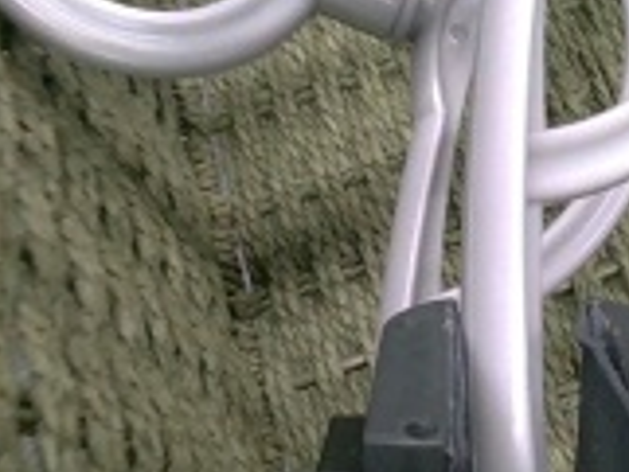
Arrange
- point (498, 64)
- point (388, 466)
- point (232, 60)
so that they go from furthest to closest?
point (232, 60), point (498, 64), point (388, 466)

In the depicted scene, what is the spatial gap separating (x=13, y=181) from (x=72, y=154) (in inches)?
1.00

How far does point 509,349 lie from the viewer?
0.295 ft

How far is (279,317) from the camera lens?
0.209 meters

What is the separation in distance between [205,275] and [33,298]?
8.2cm

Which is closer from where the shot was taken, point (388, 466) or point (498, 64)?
point (388, 466)

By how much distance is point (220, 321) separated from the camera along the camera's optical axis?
7.83 inches

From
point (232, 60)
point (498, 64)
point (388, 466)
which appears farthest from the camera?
point (232, 60)

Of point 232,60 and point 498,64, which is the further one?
point 232,60

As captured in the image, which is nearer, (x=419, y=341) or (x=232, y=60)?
(x=419, y=341)

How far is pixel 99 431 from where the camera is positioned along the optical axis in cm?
12.4

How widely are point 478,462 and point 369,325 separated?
0.115m

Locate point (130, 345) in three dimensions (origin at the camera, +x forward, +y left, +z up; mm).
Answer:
(145, 30, -18)

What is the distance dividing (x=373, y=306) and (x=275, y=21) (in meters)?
0.077

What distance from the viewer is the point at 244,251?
21.8 cm

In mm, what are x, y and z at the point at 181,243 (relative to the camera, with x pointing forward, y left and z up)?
(193, 28, -2)

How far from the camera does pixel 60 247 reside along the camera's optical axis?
13.4 centimetres

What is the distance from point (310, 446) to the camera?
0.194 m

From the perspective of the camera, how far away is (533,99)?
0.104m

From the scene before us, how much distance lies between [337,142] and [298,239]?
1.10 inches

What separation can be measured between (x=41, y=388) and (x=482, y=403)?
0.191 feet

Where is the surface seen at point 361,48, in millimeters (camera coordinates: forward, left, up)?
(231, -13, 49)

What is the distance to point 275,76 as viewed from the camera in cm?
23.5
